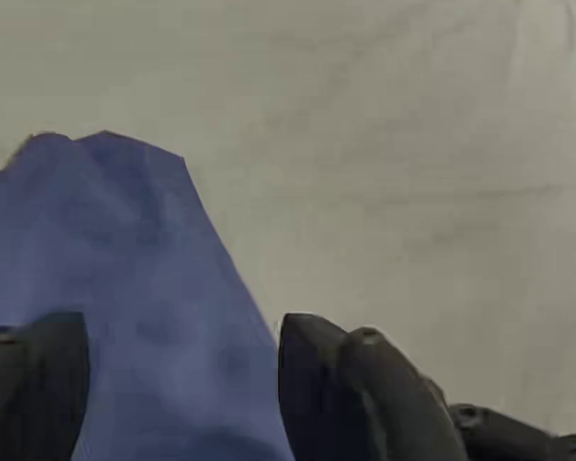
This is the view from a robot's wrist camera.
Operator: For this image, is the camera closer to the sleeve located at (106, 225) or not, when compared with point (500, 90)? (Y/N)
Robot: Y.
